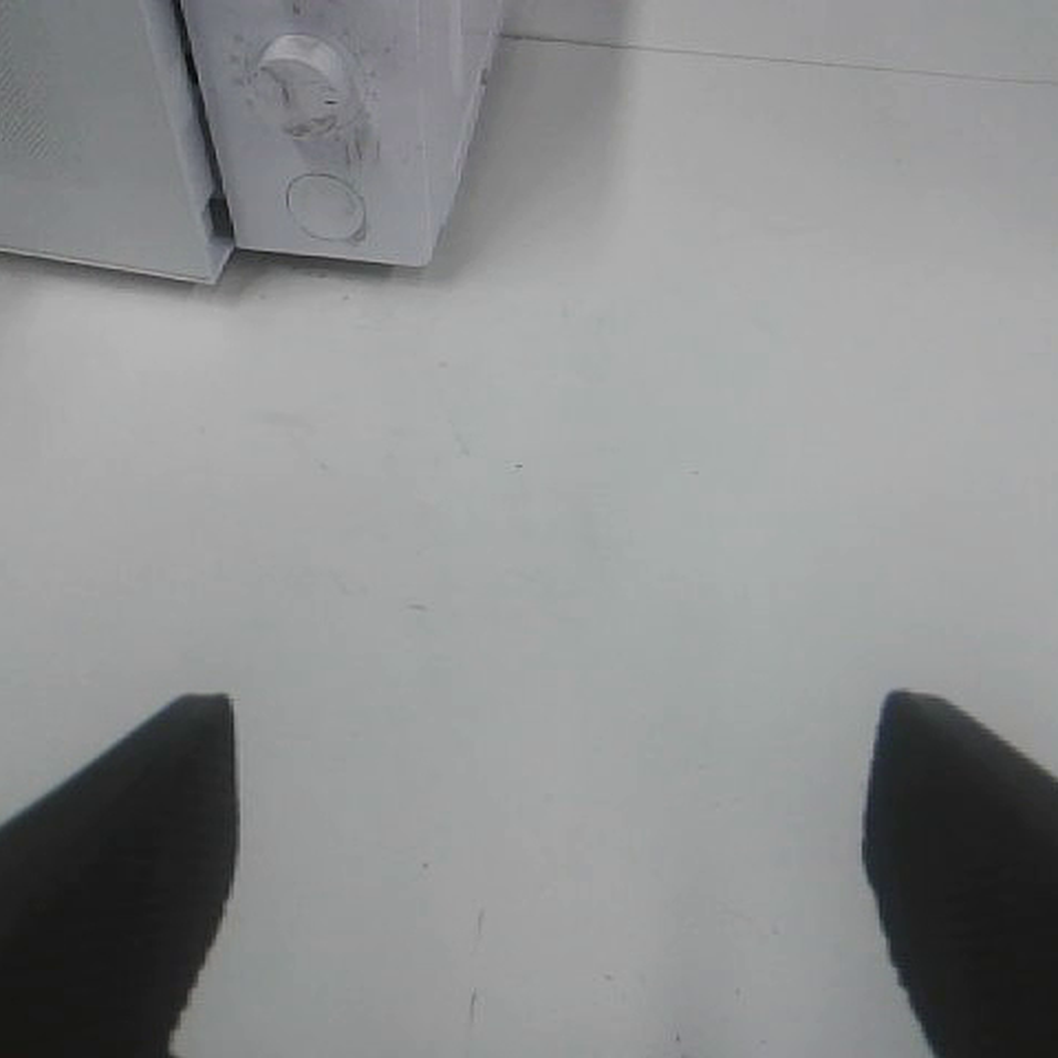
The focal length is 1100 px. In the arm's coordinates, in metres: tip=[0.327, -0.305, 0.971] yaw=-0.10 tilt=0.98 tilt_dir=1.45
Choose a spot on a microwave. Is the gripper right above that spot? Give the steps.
Microwave: pixel (153, 137)
Spot straight below the gripper: below the image
Error right in the image ≈ -0.160 m
Error up in the image ≈ 0.357 m
Image right, in the arm's axes = (cos(yaw), sin(yaw)) = (cos(-0.10), sin(-0.10)) = (0.995, -0.100)
Image up, in the arm's axes = (-sin(yaw), cos(yaw)) = (0.100, 0.995)
Move = error right × image right + error up × image up = -0.160 × (0.995, -0.100) + 0.357 × (0.100, 0.995) = (-0.123, 0.371) m
Target = tip + move = (0.327, -0.305) + (-0.123, 0.371) = (0.204, 0.066) m
Distance to move = √((-0.123)² + 0.371²) = 0.391 m
Lined up (within 0.02 m)? 0.391 ≥ 0.02, so no
